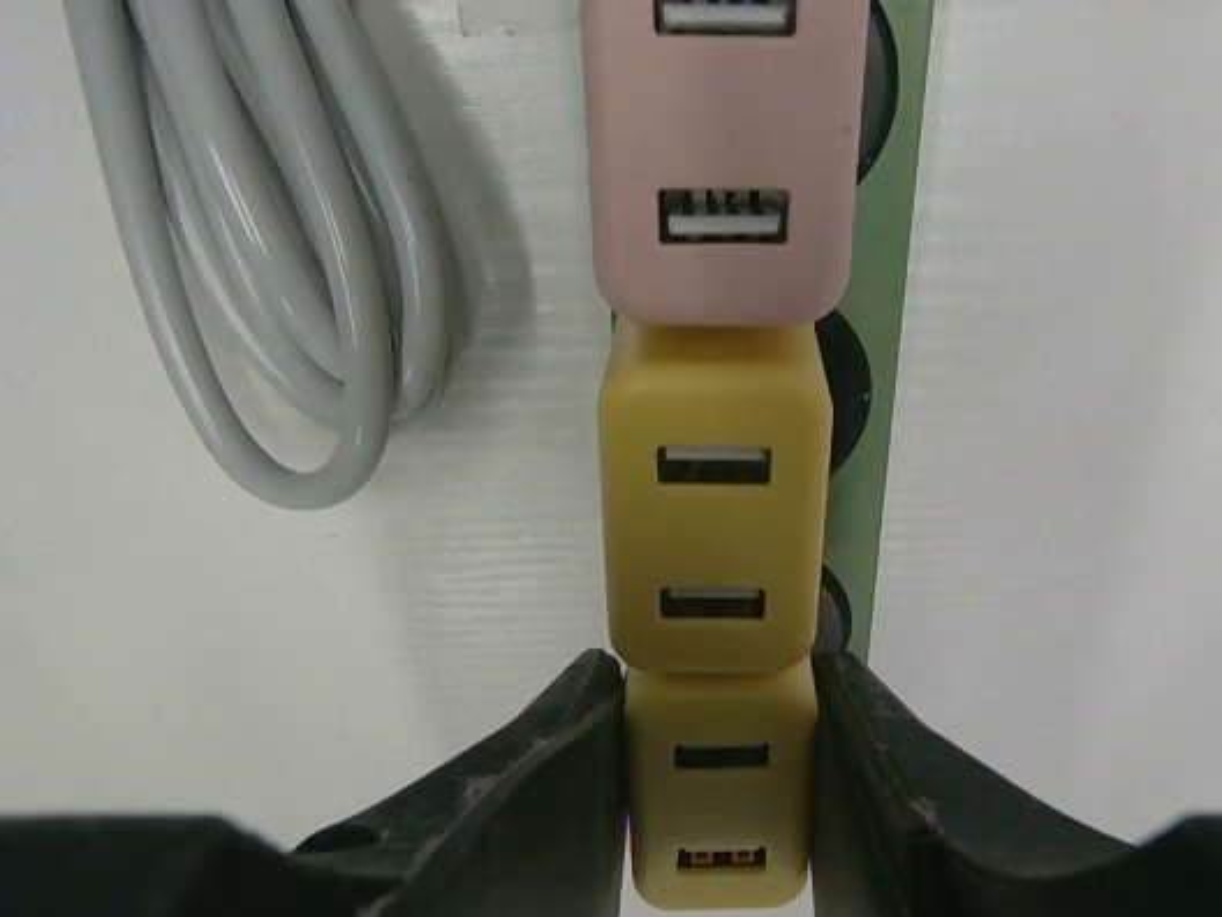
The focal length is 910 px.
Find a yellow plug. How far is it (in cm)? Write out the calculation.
Location: (718, 742)
Edges: (631, 792), (811, 782)
Size in pixels = √((811 − 631)² + (792 − 782)²) = 180 px
Real size ≈ 2.4 cm
Distance from the camera = focal length × real size ÷ size in pixels = 910 × 2.4 ÷ 180 = 12.1 cm
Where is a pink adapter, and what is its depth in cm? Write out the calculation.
Location: (723, 103)
Edges: (591, 163), (857, 163)
Size in pixels = 857 − 591 = 266 px
Real size ≈ 2.5 cm
Distance from the camera = focal length × real size ÷ size in pixels = 910 × 2.5 ÷ 266 = 8.6 cm
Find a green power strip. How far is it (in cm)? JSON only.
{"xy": [862, 334], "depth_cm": 13.8}
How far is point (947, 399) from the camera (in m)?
0.175
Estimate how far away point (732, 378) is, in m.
0.093
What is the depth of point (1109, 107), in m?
0.150
